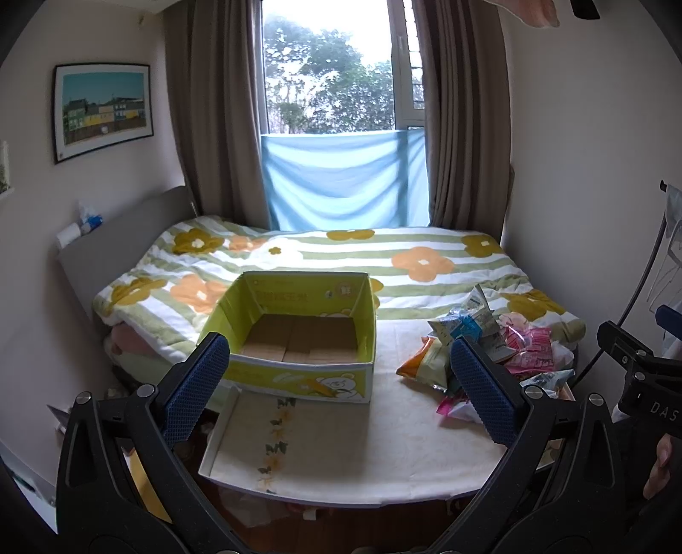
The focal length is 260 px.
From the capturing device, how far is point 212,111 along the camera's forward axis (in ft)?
4.319

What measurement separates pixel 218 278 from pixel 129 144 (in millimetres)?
997

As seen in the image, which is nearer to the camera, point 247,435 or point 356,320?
point 247,435

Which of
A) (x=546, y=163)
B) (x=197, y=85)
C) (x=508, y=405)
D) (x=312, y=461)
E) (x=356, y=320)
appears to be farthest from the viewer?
(x=197, y=85)

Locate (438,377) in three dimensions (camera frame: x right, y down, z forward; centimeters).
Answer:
(17.6, 21.0, 41.5)

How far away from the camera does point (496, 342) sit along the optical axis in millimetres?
403

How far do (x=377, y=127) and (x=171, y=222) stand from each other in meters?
1.423

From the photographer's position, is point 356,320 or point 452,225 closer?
point 356,320

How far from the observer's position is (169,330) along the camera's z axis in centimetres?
73.5

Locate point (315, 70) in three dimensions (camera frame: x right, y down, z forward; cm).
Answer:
(-16.1, -121.7, 135.3)

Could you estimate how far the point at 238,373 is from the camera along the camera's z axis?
0.395 metres

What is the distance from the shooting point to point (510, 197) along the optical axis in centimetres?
131.6

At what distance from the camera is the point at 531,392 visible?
63 mm

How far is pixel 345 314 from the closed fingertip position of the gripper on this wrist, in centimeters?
49.4

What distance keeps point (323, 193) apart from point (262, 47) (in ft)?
3.700

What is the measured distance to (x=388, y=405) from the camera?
1.340ft

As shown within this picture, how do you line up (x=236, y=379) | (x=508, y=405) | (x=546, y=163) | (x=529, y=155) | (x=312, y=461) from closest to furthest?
1. (x=508, y=405)
2. (x=312, y=461)
3. (x=236, y=379)
4. (x=546, y=163)
5. (x=529, y=155)

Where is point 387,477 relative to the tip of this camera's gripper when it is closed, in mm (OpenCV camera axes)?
(70, 289, 158)

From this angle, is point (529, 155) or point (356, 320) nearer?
point (356, 320)

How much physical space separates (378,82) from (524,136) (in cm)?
93.9

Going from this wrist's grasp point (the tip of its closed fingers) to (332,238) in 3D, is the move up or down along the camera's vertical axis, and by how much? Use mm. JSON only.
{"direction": "up", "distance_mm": 157}

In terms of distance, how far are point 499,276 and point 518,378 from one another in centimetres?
76.0

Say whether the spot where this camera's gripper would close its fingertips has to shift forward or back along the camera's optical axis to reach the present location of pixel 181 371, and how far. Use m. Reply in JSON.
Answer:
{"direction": "back", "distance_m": 0.053}

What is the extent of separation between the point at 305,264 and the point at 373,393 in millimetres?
851

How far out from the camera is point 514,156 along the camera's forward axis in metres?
1.191

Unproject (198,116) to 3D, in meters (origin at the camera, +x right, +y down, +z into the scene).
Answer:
(-0.906, -0.922, 1.306)

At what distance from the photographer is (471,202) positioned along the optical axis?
1486 millimetres
